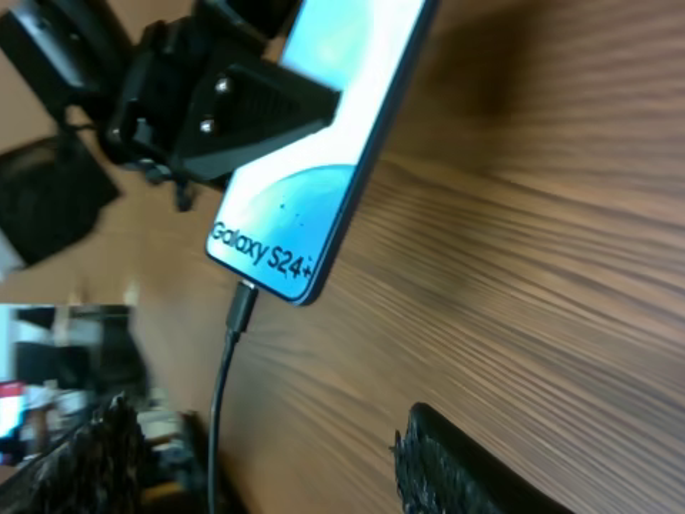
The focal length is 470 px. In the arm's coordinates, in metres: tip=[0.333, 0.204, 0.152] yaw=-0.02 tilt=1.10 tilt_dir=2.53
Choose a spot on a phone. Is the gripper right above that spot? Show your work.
Phone: at (357, 37)
Going straight down, the gripper lands at: (640, 367)
Error right in the picture ≈ -0.048 m
Error up in the picture ≈ 0.127 m
Picture right, in the arm's axes = (cos(yaw), sin(yaw)) = (cos(-0.02), sin(-0.02)) = (1.000, -0.020)
Picture up, in the arm's axes = (-sin(yaw), cos(yaw)) = (0.020, 1.000)
Move = error right · picture right + error up · picture up = -0.048 · (1.000, -0.020) + 0.127 · (0.020, 1.000) = (-0.045, 0.128) m
New position = tip + move = (0.333, 0.204) + (-0.045, 0.128) = (0.288, 0.332) m
Distance to move = √((-0.045)² + 0.128²) = 0.136 m
Lined up (within 0.02 m)? 0.136 ≥ 0.02, so no
